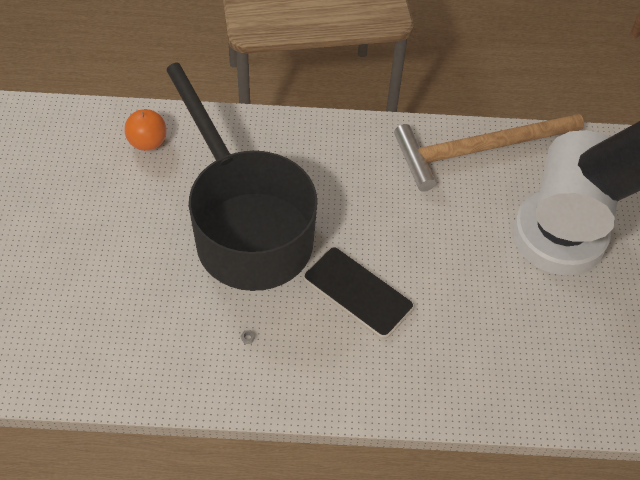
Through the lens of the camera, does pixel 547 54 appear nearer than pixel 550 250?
No

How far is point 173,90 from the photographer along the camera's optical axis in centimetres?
271.1

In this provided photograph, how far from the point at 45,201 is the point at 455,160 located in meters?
0.604

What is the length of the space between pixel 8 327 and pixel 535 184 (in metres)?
0.771

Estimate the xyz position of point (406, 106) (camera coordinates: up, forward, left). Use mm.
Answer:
(381, 2706, -247)

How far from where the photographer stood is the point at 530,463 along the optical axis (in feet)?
6.946

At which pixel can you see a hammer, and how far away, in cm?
(474,144), 141.4 cm

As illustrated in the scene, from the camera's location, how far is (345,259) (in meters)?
1.310

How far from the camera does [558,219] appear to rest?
1.235m

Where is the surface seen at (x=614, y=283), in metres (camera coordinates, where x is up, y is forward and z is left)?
(-0.060, 1.312, -0.407)

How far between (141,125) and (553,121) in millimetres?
617

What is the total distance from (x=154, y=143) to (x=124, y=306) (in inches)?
10.27

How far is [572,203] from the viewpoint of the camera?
1.201 meters

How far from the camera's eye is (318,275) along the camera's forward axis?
4.245 feet

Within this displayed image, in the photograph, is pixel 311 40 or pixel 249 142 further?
pixel 311 40

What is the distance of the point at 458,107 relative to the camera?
8.892ft

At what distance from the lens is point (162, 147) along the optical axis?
4.664ft

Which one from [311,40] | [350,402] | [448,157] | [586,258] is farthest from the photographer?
[311,40]
